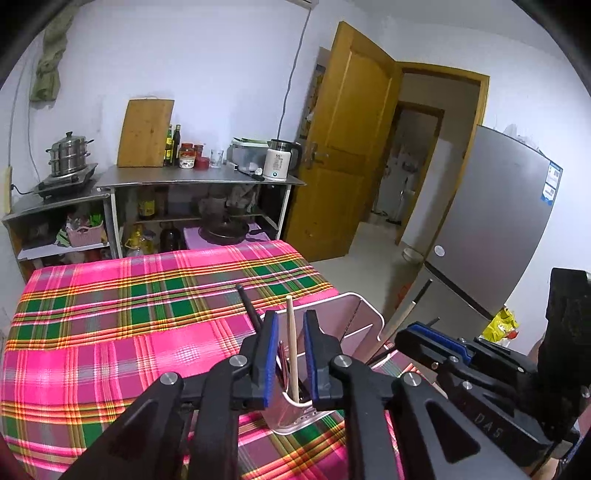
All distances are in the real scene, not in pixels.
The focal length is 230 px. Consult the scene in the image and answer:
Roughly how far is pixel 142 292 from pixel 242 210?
1.24 metres

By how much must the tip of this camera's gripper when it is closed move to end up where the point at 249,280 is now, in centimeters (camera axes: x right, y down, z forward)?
(-9.4, 1.3, 35.9)

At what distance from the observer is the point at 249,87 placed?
3.961 ft

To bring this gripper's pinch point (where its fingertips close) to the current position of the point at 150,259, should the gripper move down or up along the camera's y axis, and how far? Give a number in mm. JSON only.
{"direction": "up", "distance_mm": 32}

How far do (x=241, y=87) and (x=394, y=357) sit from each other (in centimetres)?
165.6

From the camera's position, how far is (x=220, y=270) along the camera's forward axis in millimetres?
492

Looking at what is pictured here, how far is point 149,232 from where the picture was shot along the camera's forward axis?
4.297 feet

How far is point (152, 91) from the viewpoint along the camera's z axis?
896 mm

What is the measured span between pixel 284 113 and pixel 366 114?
627 mm

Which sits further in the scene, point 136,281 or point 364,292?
point 364,292

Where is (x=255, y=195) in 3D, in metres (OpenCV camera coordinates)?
(-0.285, -0.478, 1.680)

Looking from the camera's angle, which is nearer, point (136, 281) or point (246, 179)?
point (136, 281)

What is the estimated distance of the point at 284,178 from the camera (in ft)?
4.16

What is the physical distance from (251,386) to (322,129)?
152.5 centimetres

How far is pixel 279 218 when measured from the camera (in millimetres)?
1435

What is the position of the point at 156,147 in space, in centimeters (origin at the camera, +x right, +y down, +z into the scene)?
(-82.2, -66.9, 107.0)

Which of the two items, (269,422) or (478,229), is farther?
(478,229)

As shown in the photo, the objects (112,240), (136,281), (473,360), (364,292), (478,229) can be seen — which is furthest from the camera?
(364,292)

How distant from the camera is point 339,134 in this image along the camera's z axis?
4.555 ft

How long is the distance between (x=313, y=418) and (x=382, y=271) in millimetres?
2086

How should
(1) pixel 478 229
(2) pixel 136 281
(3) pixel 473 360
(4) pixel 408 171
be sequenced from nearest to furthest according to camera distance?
(3) pixel 473 360 → (2) pixel 136 281 → (1) pixel 478 229 → (4) pixel 408 171

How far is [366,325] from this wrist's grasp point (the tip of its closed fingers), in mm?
184

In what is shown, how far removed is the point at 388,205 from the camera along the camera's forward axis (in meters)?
3.61

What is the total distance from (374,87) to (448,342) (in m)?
1.85

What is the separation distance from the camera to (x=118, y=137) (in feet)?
3.07

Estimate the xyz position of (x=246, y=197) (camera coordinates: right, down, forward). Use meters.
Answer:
(-0.315, -0.412, 1.484)

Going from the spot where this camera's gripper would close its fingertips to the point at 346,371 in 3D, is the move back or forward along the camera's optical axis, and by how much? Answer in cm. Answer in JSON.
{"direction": "back", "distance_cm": 6.0}
